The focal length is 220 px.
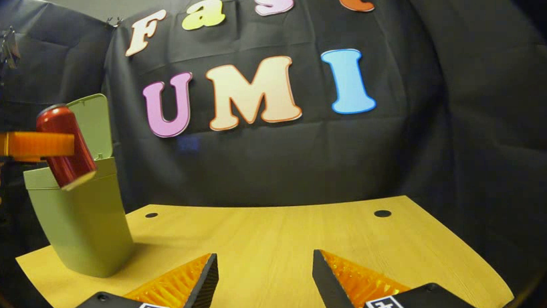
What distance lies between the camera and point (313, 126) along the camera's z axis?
79.1 centimetres

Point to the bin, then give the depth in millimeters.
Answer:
[83,221], 275 millimeters

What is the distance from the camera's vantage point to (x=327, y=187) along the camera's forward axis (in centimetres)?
79.4

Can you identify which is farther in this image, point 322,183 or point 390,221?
point 322,183

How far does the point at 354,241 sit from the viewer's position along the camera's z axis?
0.455 metres

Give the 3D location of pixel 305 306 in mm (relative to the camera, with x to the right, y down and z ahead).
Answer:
(56, 257, 255)

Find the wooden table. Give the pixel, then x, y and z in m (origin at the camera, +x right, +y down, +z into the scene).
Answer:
(301, 235), at (0.076, 0.237, 0.535)

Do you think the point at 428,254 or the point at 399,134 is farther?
the point at 399,134

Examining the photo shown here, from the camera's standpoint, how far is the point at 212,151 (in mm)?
871

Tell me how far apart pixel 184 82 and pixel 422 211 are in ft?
3.501

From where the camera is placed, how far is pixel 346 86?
0.758m

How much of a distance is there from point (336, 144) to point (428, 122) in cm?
40.2

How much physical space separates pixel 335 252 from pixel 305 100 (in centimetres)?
59.8

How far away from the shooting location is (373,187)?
0.764 m

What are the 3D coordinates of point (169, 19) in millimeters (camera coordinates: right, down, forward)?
(-536, -858, 898)

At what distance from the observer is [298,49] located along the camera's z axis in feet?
2.614

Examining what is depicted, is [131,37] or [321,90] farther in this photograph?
[131,37]

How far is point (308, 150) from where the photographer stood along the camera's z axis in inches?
31.43

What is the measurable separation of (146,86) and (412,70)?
1.194 metres
